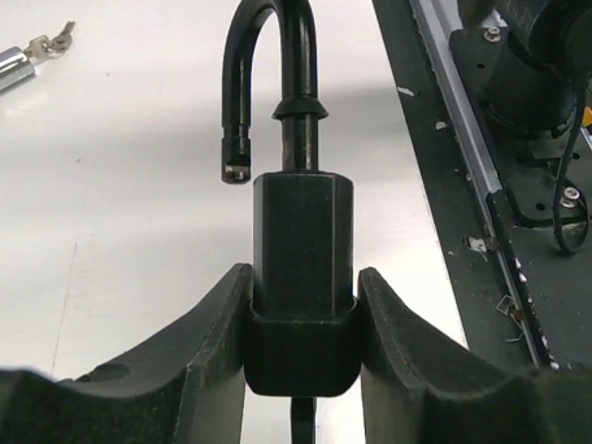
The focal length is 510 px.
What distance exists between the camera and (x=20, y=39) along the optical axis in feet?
1.50

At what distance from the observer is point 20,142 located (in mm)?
389

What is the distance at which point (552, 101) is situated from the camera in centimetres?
33.1

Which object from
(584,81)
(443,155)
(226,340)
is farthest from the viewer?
(443,155)

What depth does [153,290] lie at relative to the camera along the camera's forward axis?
0.32 meters

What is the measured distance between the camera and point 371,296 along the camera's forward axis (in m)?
0.12

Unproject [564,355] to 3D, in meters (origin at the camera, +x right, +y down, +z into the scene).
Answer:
(0.153, 0.076, 0.282)

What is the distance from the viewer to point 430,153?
1.279ft

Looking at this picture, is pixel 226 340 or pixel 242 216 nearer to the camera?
pixel 226 340

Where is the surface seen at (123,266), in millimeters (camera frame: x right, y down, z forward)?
(-109, 28, 326)

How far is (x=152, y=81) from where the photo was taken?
420 mm

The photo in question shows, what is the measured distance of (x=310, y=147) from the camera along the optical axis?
115 millimetres

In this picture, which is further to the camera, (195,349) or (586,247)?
(586,247)

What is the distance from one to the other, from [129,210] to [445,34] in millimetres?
309

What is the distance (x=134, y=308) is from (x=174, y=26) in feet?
0.90

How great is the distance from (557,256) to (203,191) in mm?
239

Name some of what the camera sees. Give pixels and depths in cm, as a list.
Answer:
- black padlock (303,246): 10.8 cm

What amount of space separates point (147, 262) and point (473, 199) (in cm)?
23.2
